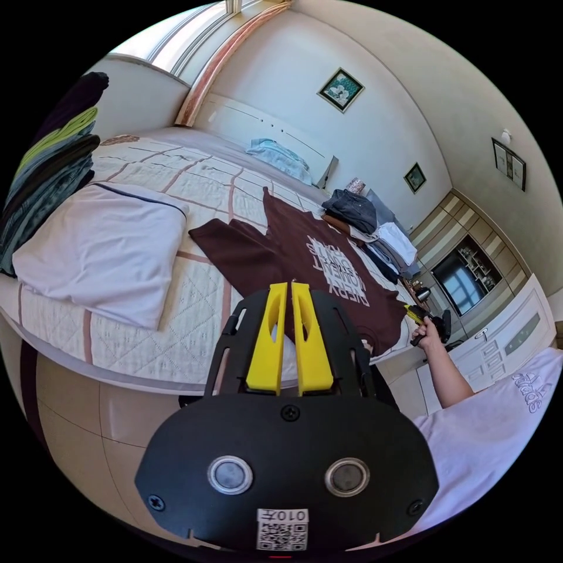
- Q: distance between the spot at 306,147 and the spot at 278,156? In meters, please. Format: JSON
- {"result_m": 0.62}
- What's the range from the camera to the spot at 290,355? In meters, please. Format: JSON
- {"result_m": 0.25}
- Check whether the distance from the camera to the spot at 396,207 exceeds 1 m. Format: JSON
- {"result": true}
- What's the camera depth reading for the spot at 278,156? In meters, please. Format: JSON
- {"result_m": 1.41}
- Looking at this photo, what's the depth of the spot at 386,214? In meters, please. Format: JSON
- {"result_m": 2.42}
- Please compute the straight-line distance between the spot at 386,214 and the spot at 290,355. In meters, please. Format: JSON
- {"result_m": 3.16}
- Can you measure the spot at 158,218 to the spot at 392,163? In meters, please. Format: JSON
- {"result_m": 3.25}
